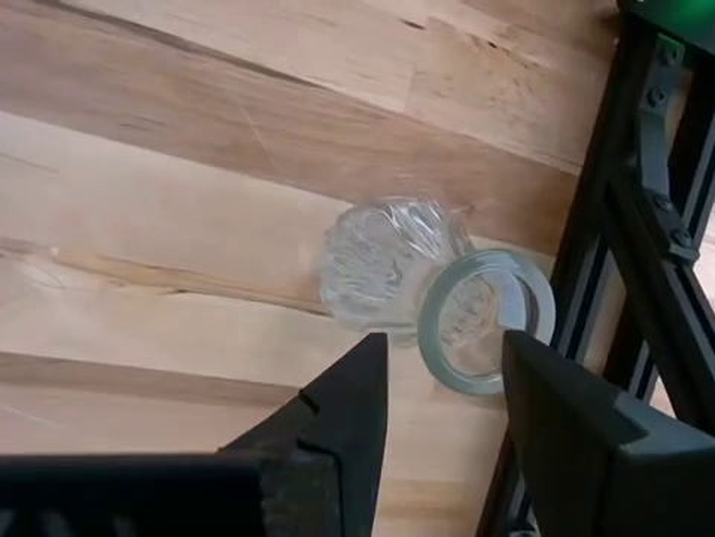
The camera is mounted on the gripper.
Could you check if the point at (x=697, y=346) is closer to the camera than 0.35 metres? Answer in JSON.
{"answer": true}
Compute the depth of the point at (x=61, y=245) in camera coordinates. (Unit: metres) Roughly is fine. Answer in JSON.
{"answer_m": 0.19}
